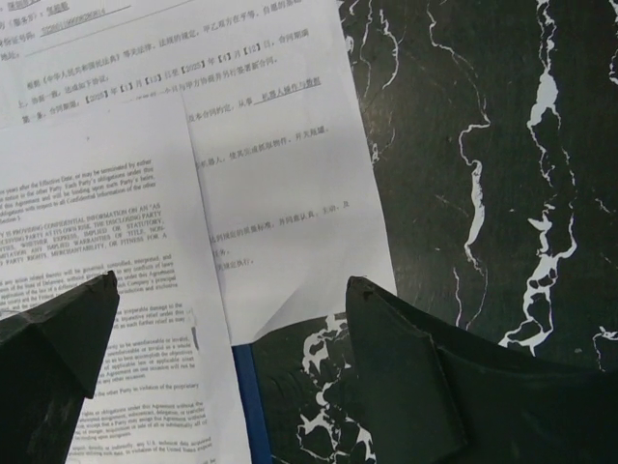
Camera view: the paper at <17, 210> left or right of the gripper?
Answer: Left, as far as I can tell.
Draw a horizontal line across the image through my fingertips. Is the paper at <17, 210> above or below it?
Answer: In the image, the paper at <17, 210> is above the fingertips.
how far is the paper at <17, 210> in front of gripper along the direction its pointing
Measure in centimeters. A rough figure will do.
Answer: 10cm forward.
